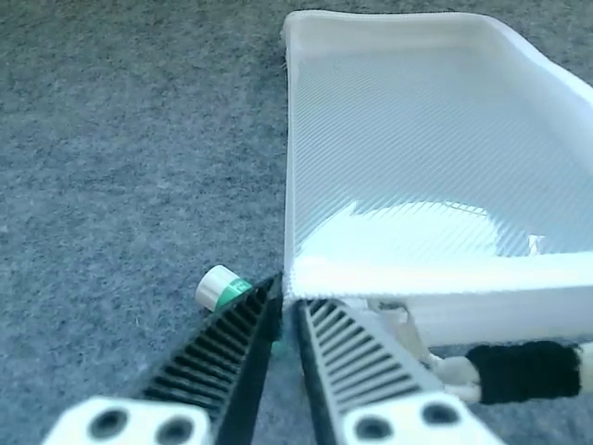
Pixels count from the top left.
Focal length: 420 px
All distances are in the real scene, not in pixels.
need distance the spot at pixel (25, 58) to the spot at pixel (582, 45)
Roughly is fine.
~15 inches

What's the range from the camera to the spot at pixel (134, 362)? Roughly is fine.
~8 inches

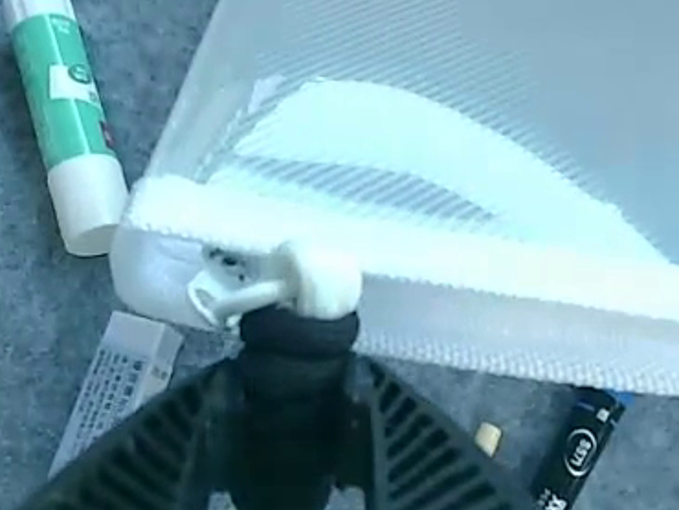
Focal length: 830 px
need distance the black pen at pixel (580, 454) to the spot at pixel (72, 180)
Roughly is fine.
~6 inches

What's the range from the camera to the slider at pixel (289, 276)? Roughly is fine.
~5 inches

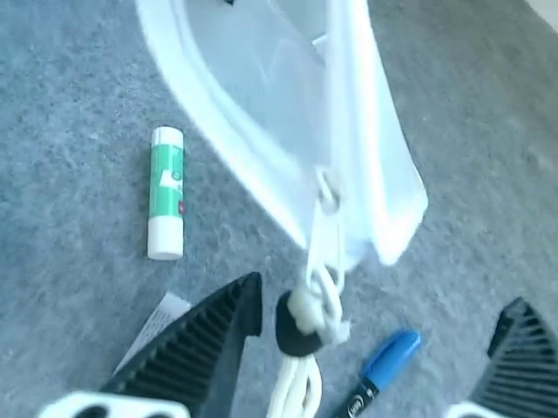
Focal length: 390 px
need distance the blue-capped marker at pixel (384, 366) to the spot at pixel (109, 101)
Roughly is fine.
~10 inches

What's the range from the camera to the spot at pixel (406, 84)? Roughly is fine.
~12 inches

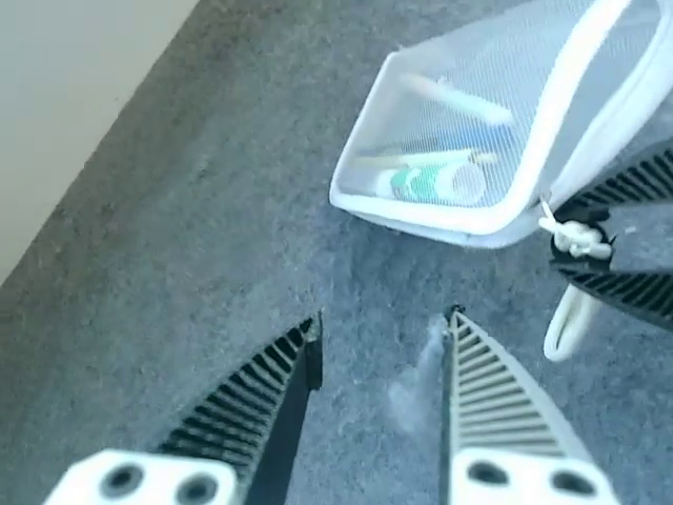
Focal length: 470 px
need distance the spot at pixel (528, 398) to the spot at pixel (162, 241)
Roughly is fine.
~15 inches

What's the range from the camera to the spot at pixel (510, 430)? Roughly is fine.
~3 inches

